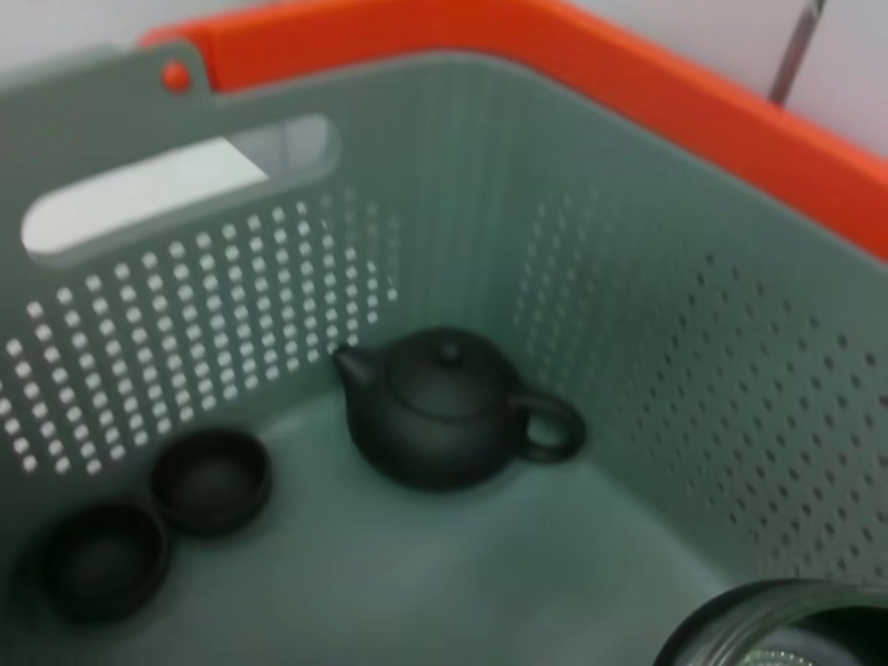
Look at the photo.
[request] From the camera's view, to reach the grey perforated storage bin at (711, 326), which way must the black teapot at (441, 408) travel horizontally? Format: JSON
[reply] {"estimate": "right"}
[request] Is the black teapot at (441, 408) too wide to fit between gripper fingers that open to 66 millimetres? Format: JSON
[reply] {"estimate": true}
